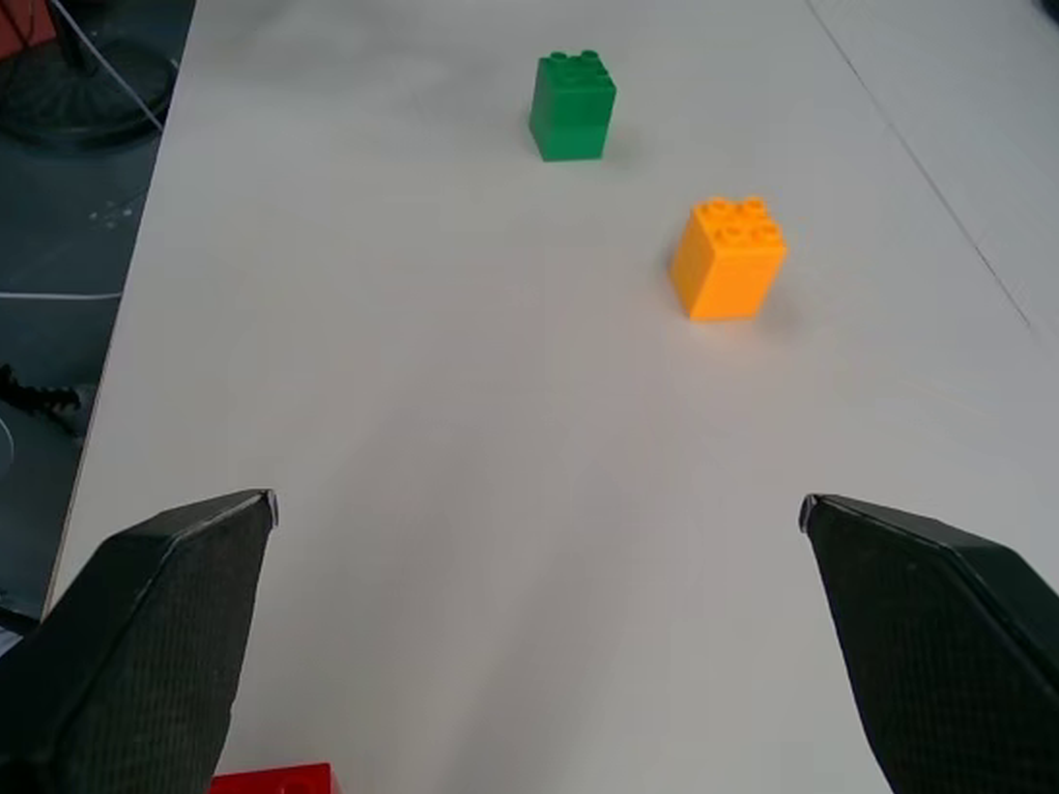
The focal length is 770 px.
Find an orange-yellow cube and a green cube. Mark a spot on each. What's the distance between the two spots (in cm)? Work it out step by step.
Orange-yellow cube: at (729, 255), depth ≈ 29.0 cm
Green cube: at (574, 91), depth ≈ 35.8 cm
Difference across the image ≈ 10.8 cm
Depth difference = 35.8 - 29.0 = 6.8 cm
Distance = √(difference across the image² + depth difference²) = √(10.8² + 6.8²) = 12.8 cm
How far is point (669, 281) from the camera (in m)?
0.330
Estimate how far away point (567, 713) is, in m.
0.220
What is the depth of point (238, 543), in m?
0.089
